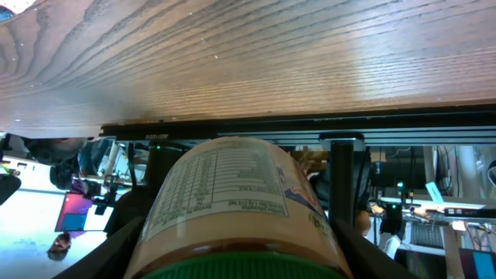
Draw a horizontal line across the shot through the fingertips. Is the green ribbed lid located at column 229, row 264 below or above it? below
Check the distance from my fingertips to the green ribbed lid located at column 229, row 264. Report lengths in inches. 1.5
